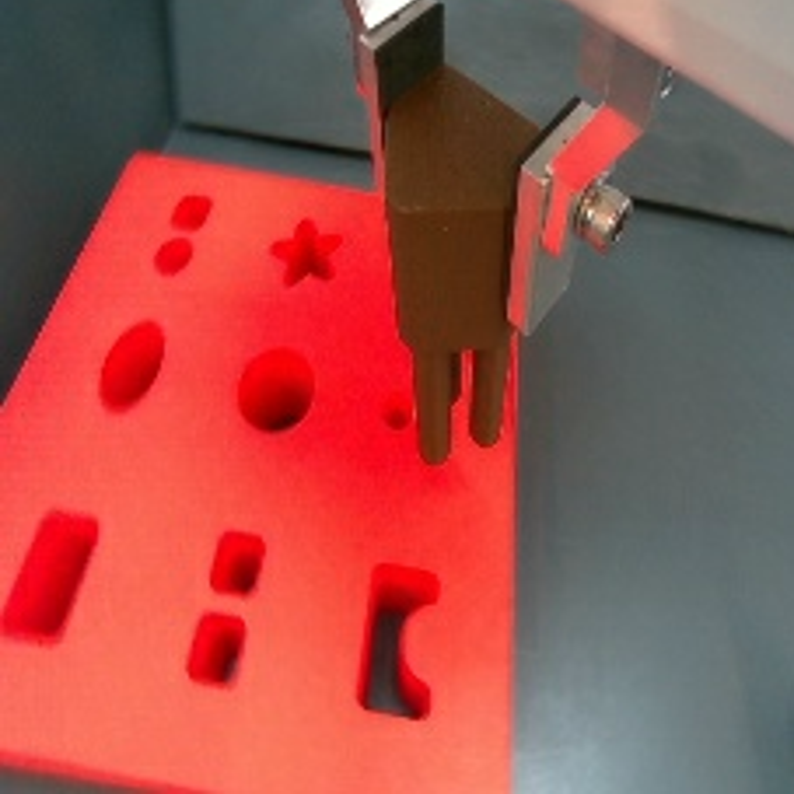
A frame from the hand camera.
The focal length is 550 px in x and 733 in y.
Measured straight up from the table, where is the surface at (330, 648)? Its height is 0.050 meters.
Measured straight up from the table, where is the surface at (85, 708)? It's 0.051 meters up.
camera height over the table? The camera is at 0.269 meters.
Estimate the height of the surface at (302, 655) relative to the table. It's 0.051 meters up.
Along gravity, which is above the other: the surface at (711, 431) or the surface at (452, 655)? It's the surface at (452, 655).
